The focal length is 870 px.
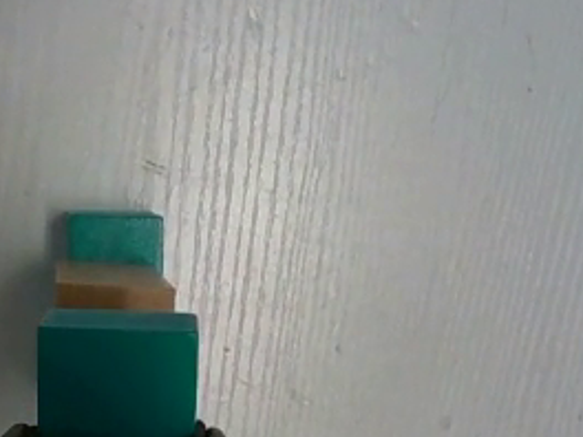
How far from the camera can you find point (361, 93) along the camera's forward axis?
263 millimetres

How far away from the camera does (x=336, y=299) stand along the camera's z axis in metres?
0.264

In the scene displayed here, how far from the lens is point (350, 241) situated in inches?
10.42

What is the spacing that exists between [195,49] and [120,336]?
0.136 metres

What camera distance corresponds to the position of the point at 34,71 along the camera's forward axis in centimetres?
23.7

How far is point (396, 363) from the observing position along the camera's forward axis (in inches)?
10.67

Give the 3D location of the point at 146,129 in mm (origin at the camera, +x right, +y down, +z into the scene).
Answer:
(-41, -25, 247)

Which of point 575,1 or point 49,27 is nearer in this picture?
point 49,27

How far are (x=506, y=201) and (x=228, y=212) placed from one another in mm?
86

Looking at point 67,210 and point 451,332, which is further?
point 451,332

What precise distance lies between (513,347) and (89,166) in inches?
5.61

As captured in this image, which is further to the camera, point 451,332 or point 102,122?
point 451,332

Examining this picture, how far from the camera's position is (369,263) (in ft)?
0.875

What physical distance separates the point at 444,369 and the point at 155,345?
0.163 m

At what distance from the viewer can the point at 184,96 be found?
0.249 metres

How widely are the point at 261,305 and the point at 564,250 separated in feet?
0.316

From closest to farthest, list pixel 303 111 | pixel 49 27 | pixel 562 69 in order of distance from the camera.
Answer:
1. pixel 49 27
2. pixel 303 111
3. pixel 562 69

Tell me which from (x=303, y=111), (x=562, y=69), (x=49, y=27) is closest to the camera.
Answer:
(x=49, y=27)

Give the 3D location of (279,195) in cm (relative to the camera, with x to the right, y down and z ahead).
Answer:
(-0.4, -0.6, 25.8)

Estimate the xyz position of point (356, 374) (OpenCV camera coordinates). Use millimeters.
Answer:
(20, 48, 268)

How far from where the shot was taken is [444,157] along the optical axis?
0.271 metres

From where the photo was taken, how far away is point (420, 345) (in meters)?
0.273

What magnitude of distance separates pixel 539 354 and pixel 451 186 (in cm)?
6.2
